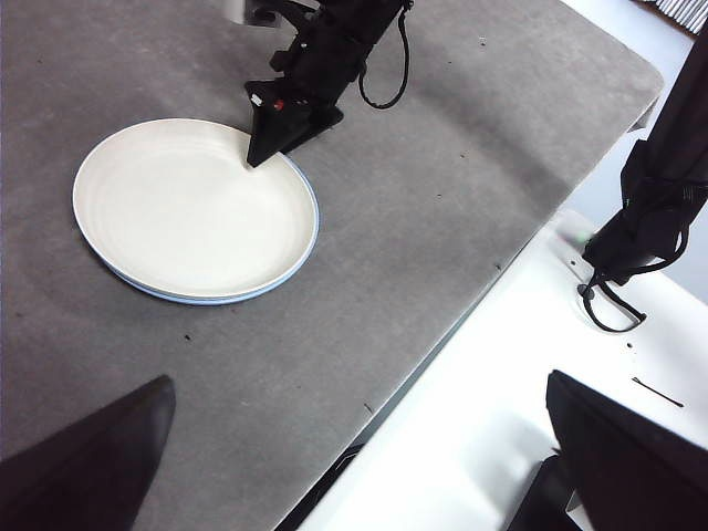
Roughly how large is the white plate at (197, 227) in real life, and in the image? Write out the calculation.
True size ≈ 21.4 cm
Edges: (77, 173), (309, 250)
Apparent size = √((309 − 77)² + (250 − 173)²) = 244 px
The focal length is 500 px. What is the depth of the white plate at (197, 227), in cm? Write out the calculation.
Distance from the camera = focal length × true size ÷ apparent size = 500 × 21.4 ÷ 244 = 43.9 cm
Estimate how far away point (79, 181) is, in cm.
44.1
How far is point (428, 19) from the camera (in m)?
0.784
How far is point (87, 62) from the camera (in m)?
0.548
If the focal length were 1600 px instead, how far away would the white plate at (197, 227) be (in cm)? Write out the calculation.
Distance from the camera = focal length × true size ÷ apparent size = 1600 × 21.4 ÷ 244 = 140.3 cm
